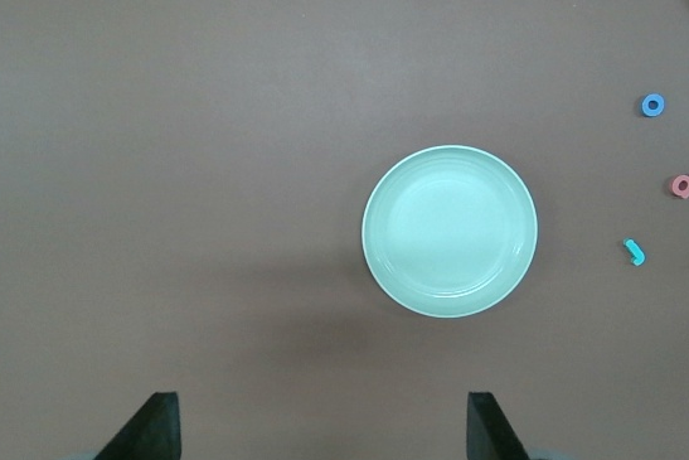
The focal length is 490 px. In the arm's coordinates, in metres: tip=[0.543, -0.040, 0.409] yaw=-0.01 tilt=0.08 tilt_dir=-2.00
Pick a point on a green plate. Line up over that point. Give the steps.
Green plate: pixel (450, 230)
Where the gripper would land: (358, 212)
Offset right in the image ≈ 0.107 m
Offset up in the image ≈ -0.022 m
Image right, in the arm's axes = (cos(yaw), sin(yaw)) = (cos(-0.01), sin(-0.01)) = (1.000, -0.010)
Image up, in the arm's axes = (-sin(yaw), cos(yaw)) = (0.010, 1.000)
Move = offset right · image right + offset up · image up = 0.107 · (1.000, -0.010) + (-0.022) · (0.010, 1.000) = (0.107, -0.023) m
Goal = tip + move = (0.543, -0.040) + (0.107, -0.023) = (0.650, -0.063) m
Length of the move = √(0.107² + (-0.023)²) = 0.109 m
Lined up to begin with (within 0.02 m)? 0.109 ≥ 0.02, so no
